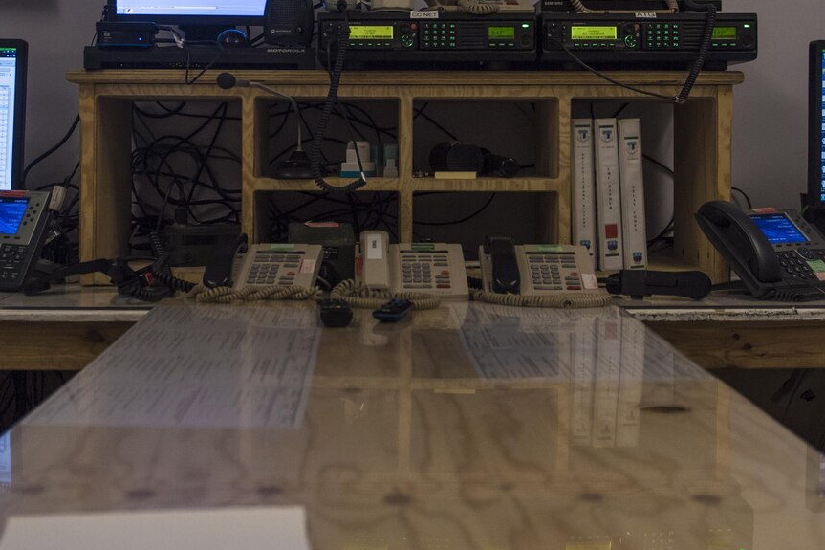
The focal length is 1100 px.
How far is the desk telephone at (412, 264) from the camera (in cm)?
182.9
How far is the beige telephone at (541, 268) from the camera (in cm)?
179.3
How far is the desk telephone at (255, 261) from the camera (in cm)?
183.9
